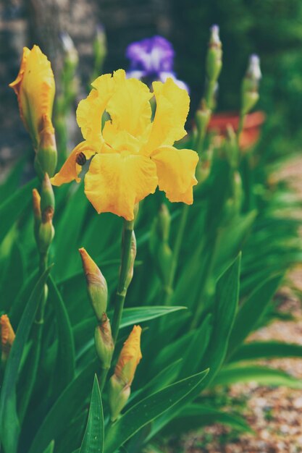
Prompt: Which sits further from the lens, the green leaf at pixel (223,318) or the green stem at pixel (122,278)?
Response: green leaf

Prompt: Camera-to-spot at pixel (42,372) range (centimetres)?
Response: 84.9

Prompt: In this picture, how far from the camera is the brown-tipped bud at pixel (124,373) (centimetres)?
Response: 71.5

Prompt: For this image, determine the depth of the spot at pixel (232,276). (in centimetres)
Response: 82.6

